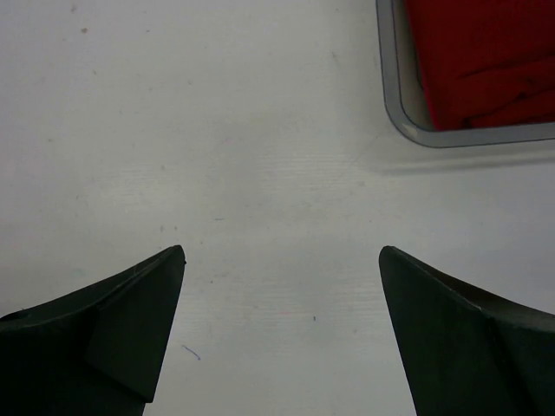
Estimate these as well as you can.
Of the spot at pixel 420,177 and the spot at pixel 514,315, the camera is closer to the spot at pixel 514,315.
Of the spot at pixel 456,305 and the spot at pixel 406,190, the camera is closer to the spot at pixel 456,305.
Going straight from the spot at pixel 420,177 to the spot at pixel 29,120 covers 43.0 centimeters.
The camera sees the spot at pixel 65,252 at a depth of 37.1 centimeters.
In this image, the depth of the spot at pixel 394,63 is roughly 34.9 centimeters.
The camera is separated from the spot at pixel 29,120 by 37.6 centimeters.
